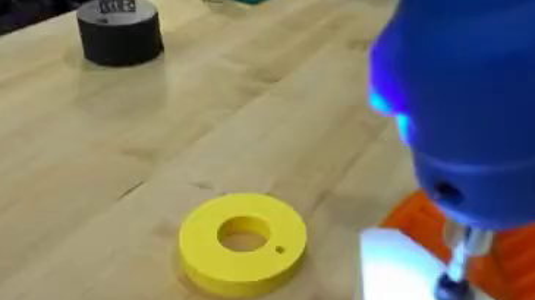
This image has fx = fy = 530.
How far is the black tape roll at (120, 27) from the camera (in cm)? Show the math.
Physical span ≈ 8.1 cm
Opposite edges: (80, 38), (158, 25)
Span in the image = √((158 − 80)² + (38 − 25)²) = 79 px
Depth = focal length × physical span / span in the image = 530 × 8.1 / 79 = 54.3 cm
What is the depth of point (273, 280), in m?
0.35
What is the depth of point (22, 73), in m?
0.55
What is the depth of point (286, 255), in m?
0.36
